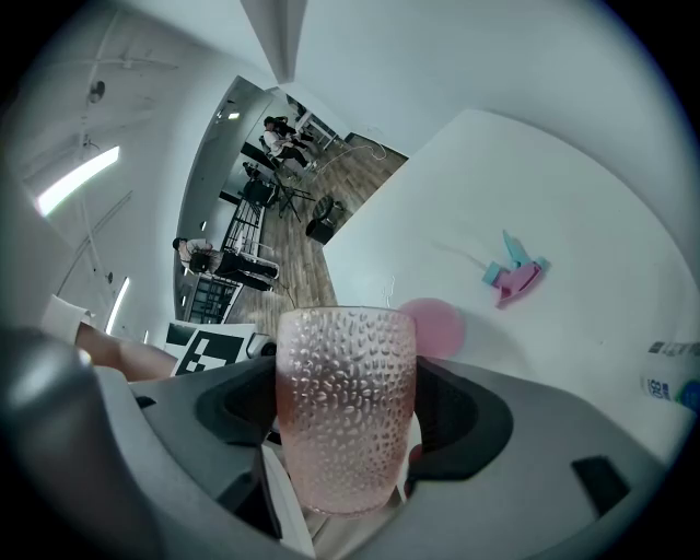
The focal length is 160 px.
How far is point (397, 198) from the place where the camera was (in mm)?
373

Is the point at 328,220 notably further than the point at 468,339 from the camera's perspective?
Yes

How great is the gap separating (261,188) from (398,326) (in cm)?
397.6

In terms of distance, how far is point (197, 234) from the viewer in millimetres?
3422

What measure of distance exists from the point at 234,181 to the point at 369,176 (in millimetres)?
3889

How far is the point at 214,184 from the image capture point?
326.9cm

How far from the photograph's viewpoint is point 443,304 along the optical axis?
0.578ft

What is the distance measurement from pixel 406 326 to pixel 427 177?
38.9 centimetres

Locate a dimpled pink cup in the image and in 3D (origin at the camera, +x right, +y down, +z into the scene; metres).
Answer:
(343, 405), at (-0.001, 0.052, 0.056)

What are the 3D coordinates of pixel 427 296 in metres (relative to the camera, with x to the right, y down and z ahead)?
(0.140, 0.037, 0.268)

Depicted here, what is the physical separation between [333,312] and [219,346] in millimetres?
136

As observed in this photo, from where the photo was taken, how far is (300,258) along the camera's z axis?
7.801 ft

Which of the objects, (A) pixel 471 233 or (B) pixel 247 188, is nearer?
(A) pixel 471 233

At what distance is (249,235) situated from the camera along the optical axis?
12.748 ft

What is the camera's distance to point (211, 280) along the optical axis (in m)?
3.792

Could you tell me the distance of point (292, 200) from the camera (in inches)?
134.58

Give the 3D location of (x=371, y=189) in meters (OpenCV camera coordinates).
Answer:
(0.278, -0.952, 1.697)
